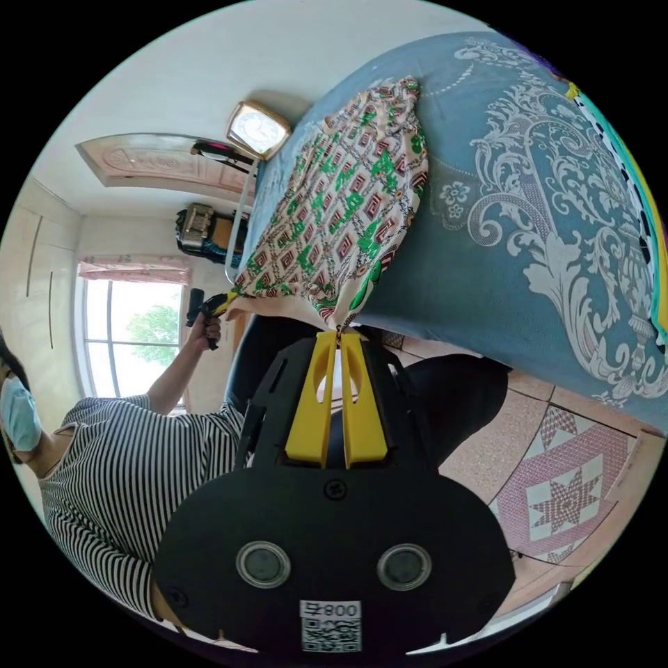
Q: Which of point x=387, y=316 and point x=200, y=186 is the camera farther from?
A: Point x=200, y=186.
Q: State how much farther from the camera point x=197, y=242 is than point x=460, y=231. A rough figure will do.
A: 220 cm.
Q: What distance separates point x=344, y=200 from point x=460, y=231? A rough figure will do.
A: 34 cm.
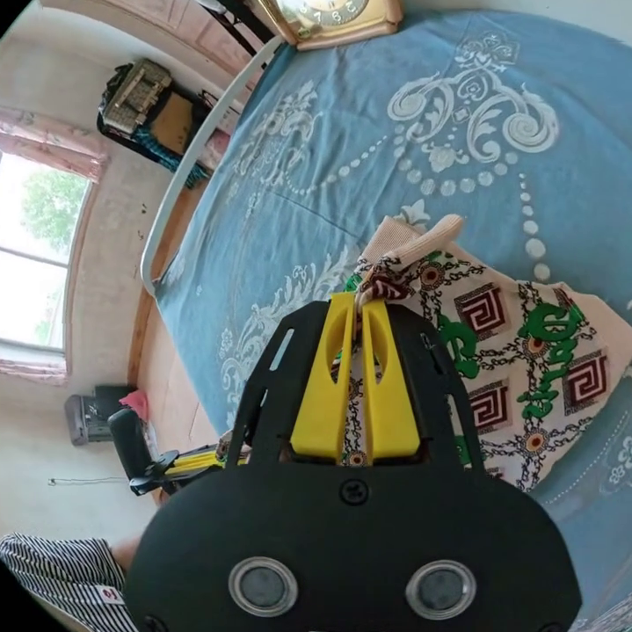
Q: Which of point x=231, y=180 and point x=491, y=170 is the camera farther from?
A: Point x=231, y=180.
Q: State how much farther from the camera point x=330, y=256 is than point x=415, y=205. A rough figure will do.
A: 9 cm.
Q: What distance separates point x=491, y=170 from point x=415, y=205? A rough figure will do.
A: 13 cm.
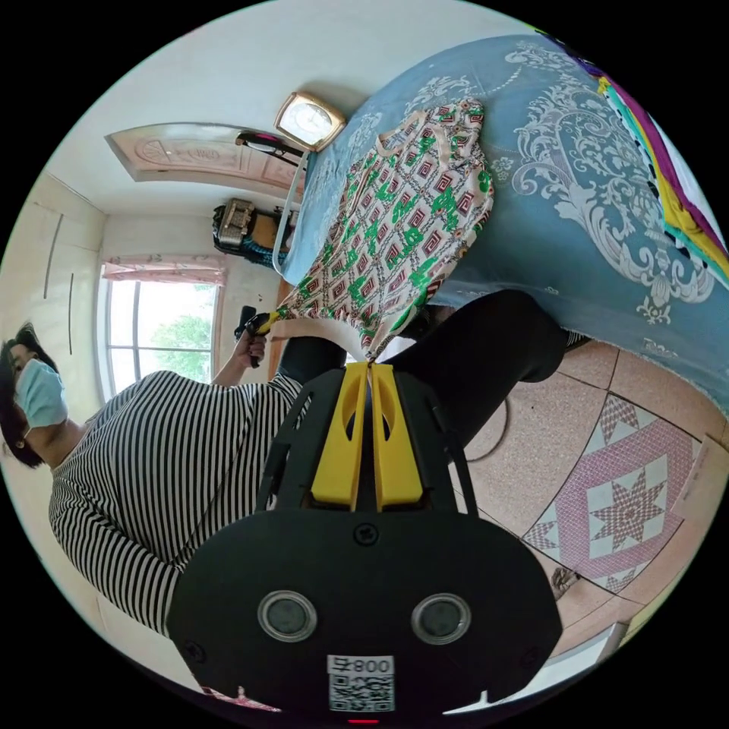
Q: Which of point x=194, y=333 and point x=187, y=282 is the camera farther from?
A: Point x=194, y=333.
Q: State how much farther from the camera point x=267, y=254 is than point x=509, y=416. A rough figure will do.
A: 212 cm.
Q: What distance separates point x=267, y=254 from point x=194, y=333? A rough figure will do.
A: 230 cm.
